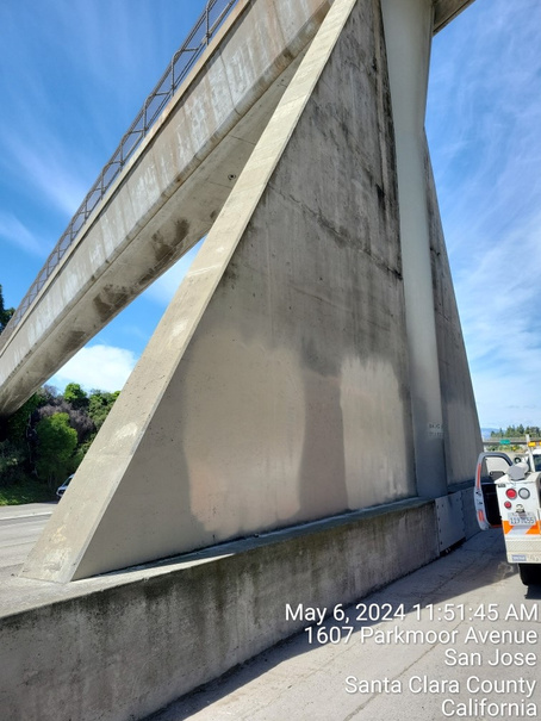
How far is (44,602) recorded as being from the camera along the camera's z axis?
317cm

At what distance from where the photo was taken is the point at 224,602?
4.45 meters

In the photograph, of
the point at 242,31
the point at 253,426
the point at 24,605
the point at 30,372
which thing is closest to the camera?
the point at 24,605

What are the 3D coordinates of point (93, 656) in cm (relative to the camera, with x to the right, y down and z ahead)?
(-114, 191, 334)

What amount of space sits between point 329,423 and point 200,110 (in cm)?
901

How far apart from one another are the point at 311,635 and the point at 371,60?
1048cm

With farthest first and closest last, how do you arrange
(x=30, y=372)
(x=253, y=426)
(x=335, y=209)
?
(x=30, y=372)
(x=335, y=209)
(x=253, y=426)

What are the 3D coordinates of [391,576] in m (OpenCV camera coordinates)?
(1.78, 3.17, 7.60)

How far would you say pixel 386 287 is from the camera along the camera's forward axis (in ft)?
32.3

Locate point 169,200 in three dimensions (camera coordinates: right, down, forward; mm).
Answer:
(-2735, -4338, 14031)

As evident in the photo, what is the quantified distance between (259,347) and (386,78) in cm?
876

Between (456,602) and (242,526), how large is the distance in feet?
11.1

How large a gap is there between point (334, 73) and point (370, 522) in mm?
7103

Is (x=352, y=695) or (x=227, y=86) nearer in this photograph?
(x=352, y=695)

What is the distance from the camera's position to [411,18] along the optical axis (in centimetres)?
1237

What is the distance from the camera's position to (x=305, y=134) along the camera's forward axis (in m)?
7.27

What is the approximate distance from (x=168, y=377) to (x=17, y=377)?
78.2ft

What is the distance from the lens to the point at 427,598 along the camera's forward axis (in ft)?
22.6

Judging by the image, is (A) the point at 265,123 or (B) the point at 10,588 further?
(A) the point at 265,123

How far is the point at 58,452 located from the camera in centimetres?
3859

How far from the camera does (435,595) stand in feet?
23.2

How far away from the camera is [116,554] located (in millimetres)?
3984

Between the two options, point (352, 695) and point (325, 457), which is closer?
point (352, 695)
